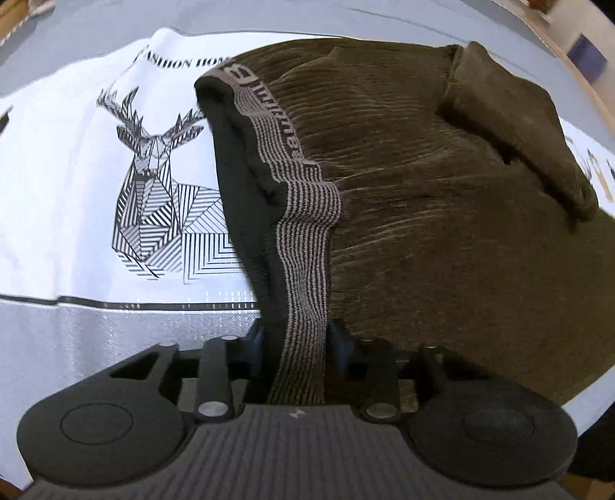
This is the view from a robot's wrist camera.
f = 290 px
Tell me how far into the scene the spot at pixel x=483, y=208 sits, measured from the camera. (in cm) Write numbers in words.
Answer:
twenty centimetres
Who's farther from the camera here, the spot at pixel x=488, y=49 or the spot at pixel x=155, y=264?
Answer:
the spot at pixel x=488, y=49
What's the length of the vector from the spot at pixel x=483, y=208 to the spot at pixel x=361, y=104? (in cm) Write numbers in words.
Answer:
thirteen centimetres
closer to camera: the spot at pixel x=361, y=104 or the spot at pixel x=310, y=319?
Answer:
the spot at pixel x=310, y=319
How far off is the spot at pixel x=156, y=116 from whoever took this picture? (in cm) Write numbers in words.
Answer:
twenty-one centimetres
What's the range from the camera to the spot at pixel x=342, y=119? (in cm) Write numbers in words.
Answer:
twenty centimetres
